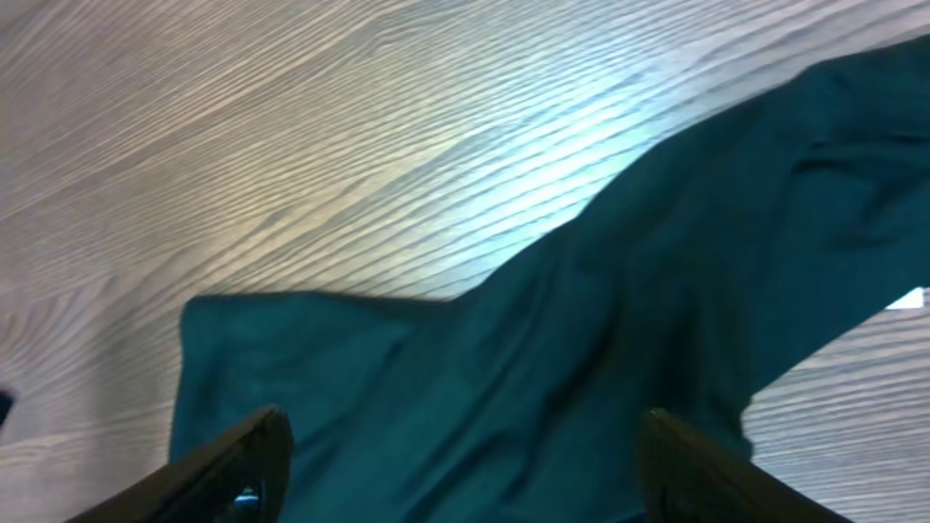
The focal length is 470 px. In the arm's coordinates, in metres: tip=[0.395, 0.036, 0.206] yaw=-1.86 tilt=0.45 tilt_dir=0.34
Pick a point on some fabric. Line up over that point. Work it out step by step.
Fabric: pixel (462, 401)
Going straight down, the gripper lands at: (552, 297)
Error right in the picture ≈ -0.058 m
Error up in the picture ≈ -0.072 m
Picture right, in the arm's axes = (cos(yaw), sin(yaw)) = (cos(-1.86), sin(-1.86)) = (-0.285, -0.958)
Picture up, in the arm's axes = (-sin(yaw), cos(yaw)) = (0.958, -0.285)
Move = error right · picture right + error up · picture up = -0.058 · (-0.285, -0.958) + (-0.072) · (0.958, -0.285) = (-0.052, 0.076) m
Target = tip + move = (0.395, 0.036) + (-0.052, 0.076) = (0.343, 0.112) m
Distance to move = √((-0.052)² + 0.076²) = 0.092 m
Lined up before moving (within 0.02 m)? 0.092 ≥ 0.02, so no
